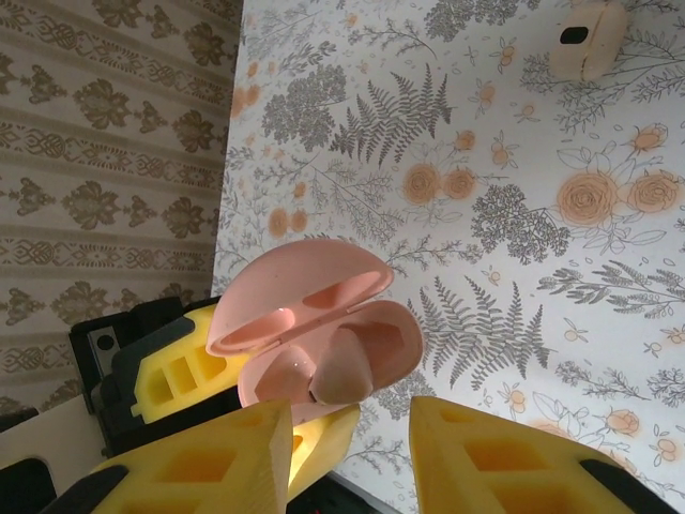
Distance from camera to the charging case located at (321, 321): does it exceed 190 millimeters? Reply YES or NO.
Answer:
NO.
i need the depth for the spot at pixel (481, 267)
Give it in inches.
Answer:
14.4
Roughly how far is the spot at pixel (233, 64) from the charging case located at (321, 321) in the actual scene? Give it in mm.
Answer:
731
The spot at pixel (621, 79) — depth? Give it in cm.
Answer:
30.2
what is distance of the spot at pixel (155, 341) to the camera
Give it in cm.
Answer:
12.9
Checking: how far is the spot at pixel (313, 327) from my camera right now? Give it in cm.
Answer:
10.4
